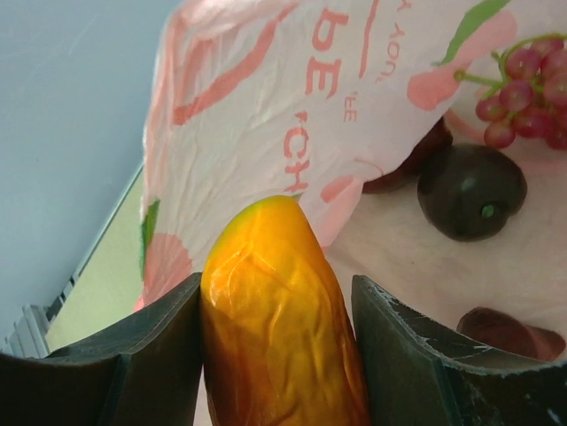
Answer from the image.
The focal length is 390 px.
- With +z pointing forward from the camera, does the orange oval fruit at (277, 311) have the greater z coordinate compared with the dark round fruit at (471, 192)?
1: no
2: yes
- 1
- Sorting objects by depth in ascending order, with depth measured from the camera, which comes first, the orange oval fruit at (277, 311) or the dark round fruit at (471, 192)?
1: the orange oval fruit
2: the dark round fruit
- 1
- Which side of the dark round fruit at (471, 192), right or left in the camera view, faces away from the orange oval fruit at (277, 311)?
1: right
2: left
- 1
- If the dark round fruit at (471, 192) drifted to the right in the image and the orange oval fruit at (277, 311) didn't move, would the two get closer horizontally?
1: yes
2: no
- 2
